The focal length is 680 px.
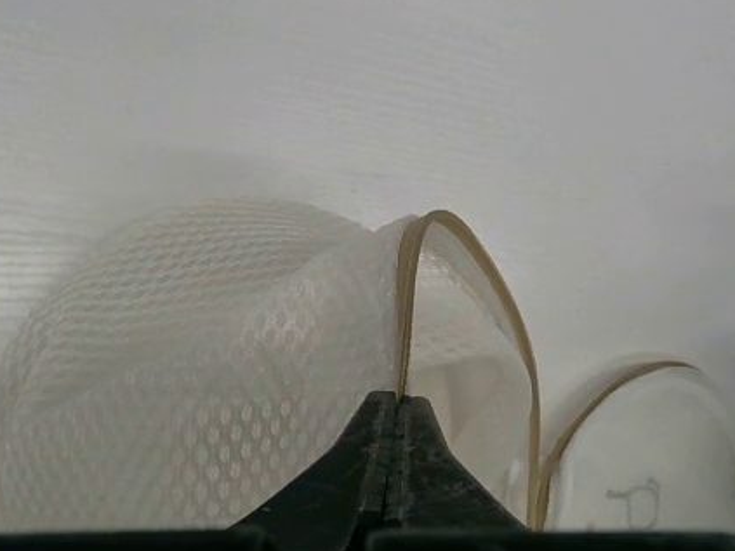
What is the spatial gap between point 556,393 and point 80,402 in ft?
0.630

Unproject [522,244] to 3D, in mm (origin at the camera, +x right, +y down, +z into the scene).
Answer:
(68, -13, 294)

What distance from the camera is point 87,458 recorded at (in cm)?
20.7

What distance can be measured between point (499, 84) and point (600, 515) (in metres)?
0.199

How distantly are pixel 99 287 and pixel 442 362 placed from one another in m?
0.115

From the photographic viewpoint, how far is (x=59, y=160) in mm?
224

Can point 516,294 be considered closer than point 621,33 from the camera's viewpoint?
Yes

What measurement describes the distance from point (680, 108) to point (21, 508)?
33.4 cm

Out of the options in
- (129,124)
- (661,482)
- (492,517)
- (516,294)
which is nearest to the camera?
(492,517)

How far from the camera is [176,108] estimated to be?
24.0 cm

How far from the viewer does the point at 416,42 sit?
0.922 ft

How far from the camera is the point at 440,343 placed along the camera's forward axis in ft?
0.792

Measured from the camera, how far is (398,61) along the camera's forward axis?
277 mm

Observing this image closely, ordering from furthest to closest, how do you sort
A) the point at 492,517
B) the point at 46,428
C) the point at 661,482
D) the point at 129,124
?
the point at 661,482 → the point at 129,124 → the point at 46,428 → the point at 492,517

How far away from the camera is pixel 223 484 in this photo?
0.674ft

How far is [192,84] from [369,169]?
0.228ft

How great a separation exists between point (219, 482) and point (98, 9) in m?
0.156

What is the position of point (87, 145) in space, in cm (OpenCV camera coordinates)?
(-8.8, -4.1, 22.7)

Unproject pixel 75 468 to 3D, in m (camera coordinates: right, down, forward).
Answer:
(-0.087, 0.058, 0.206)

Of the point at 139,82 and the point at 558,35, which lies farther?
the point at 558,35

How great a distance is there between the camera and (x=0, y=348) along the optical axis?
212 millimetres

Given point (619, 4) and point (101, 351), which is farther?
point (619, 4)

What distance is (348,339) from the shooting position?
223mm
